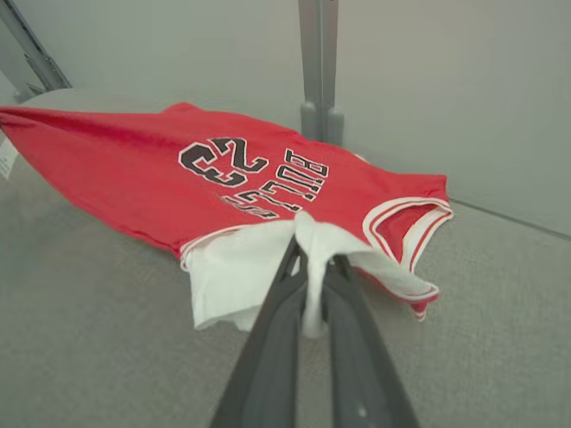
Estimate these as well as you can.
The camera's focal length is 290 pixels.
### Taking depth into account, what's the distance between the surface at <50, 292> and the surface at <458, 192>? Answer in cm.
Approx. 70.6 cm.

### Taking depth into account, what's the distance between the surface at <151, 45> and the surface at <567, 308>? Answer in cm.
Approx. 91.2 cm.

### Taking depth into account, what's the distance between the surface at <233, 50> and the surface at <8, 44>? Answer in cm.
Approx. 87.8 cm.

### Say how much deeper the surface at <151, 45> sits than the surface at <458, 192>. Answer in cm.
Approx. 10.2 cm.

